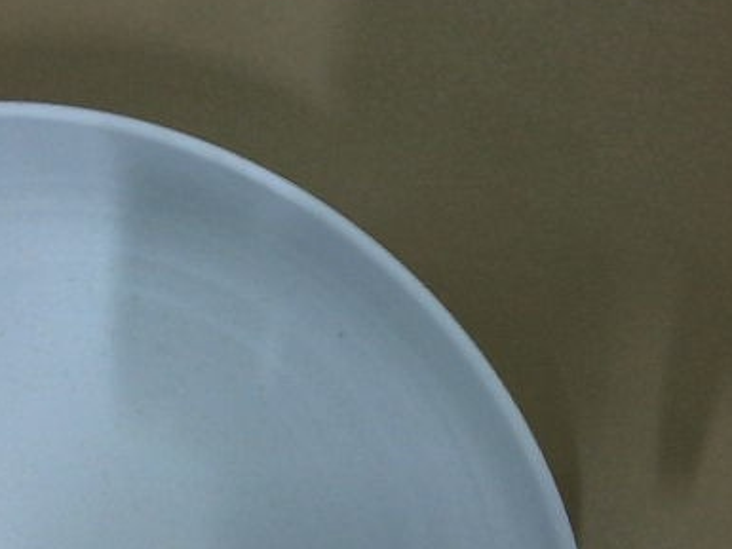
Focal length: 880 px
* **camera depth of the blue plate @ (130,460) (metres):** 0.198
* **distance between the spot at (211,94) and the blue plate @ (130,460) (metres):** 0.084
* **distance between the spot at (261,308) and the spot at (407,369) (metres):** 0.034
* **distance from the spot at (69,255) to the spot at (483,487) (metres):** 0.100
